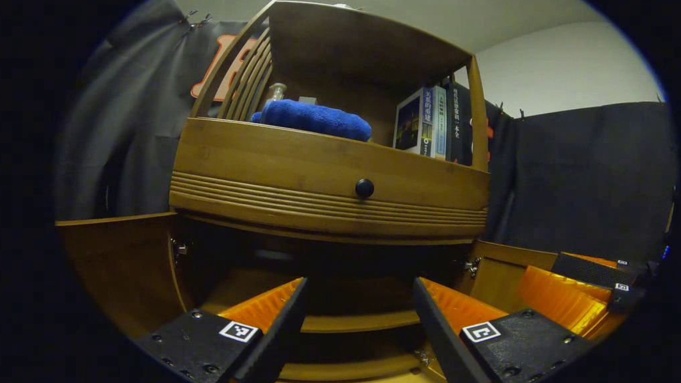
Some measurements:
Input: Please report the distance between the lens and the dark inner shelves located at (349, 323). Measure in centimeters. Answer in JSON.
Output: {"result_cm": 33.8}
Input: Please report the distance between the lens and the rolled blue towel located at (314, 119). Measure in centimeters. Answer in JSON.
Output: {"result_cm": 29.8}
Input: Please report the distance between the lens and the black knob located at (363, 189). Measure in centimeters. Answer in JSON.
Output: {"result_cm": 27.4}
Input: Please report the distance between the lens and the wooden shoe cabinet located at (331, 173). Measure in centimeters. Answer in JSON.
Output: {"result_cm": 27.8}
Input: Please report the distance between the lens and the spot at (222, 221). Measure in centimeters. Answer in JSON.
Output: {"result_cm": 25.8}
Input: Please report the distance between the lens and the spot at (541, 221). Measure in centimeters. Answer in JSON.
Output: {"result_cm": 65.7}
